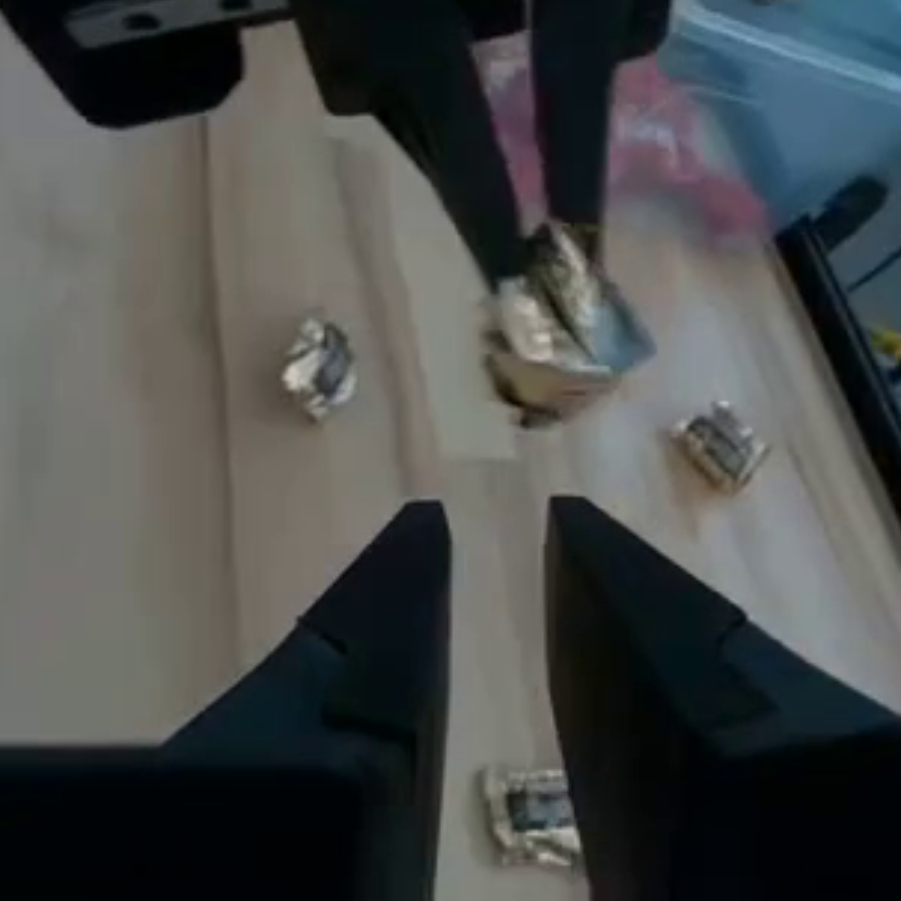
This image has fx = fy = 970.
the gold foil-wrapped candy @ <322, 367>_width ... 3.2 cm.
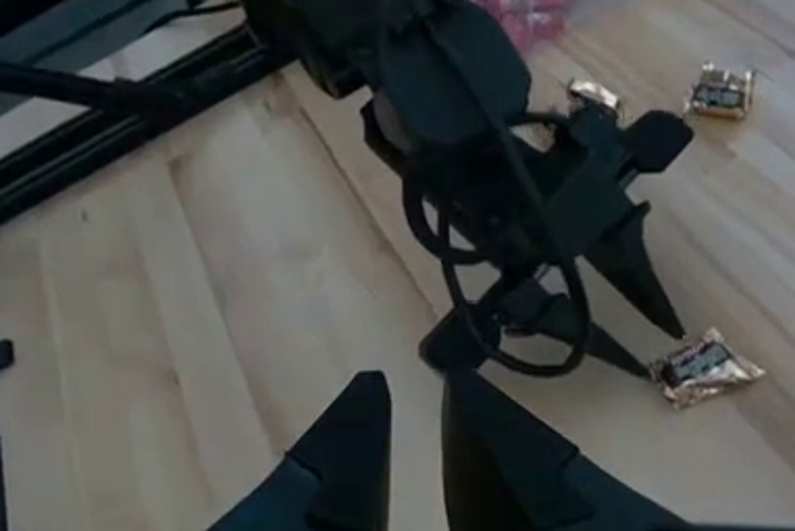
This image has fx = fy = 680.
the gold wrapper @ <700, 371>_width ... 3.0 cm.
